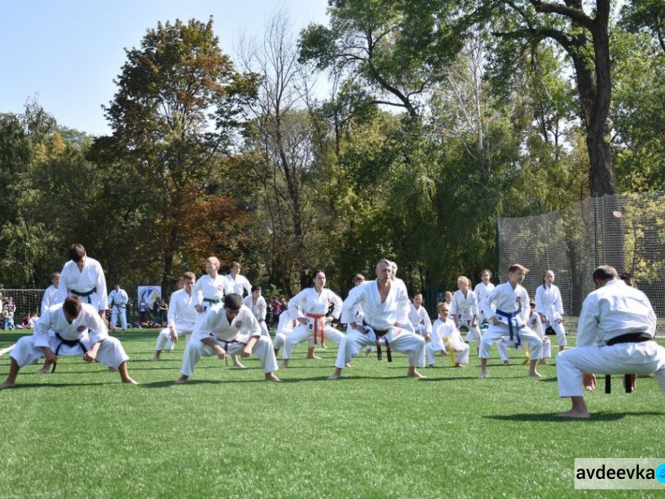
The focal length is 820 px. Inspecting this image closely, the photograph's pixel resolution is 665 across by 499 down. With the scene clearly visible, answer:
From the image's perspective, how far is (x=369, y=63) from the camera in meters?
37.9

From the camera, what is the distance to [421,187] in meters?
34.4

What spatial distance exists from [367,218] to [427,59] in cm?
1757

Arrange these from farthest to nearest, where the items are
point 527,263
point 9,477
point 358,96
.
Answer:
point 358,96, point 527,263, point 9,477

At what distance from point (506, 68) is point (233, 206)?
16.9m

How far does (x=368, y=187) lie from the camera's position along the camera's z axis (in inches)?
1573

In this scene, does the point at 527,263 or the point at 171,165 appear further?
the point at 171,165

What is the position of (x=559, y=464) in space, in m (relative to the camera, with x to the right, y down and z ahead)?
(1.52, 1.44, 5.49)

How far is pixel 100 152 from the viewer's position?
39.8 meters

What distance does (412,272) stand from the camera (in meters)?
46.7

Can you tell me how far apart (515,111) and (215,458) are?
32236 mm

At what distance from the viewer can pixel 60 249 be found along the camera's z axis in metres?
47.4

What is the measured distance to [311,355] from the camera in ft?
53.8

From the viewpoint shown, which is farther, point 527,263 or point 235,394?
point 527,263

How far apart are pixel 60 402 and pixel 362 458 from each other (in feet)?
14.7

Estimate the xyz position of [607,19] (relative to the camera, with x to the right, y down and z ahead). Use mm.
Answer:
(8049, -6732, 24049)

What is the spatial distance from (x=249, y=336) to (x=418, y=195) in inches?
952

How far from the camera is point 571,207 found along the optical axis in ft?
77.3

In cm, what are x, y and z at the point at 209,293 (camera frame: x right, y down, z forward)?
(-235, 84, 1580)

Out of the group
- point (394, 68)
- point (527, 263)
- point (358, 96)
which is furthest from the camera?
point (358, 96)

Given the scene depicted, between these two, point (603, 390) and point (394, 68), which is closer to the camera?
point (603, 390)

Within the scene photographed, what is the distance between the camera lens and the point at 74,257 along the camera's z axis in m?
12.9

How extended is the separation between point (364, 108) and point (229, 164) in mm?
7156
